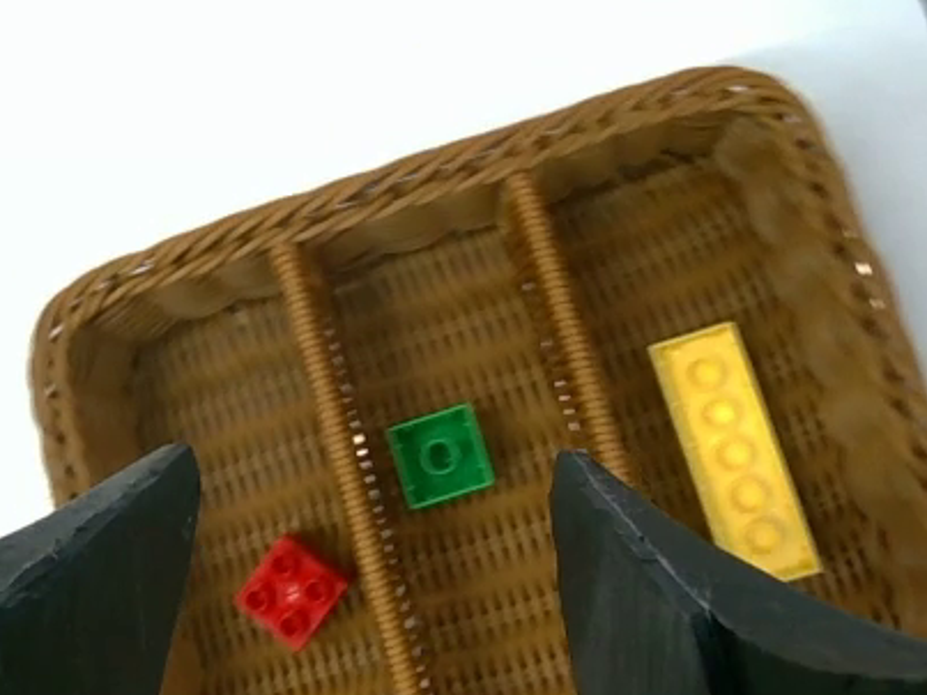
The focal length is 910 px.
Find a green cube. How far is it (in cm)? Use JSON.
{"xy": [442, 463], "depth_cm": 33.8}
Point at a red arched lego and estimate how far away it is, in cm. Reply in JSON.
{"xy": [295, 590], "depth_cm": 33.6}
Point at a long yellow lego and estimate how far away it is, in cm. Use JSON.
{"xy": [709, 383], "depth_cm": 33.4}
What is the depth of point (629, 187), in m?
0.362
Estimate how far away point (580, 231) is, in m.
0.362
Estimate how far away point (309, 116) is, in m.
0.393
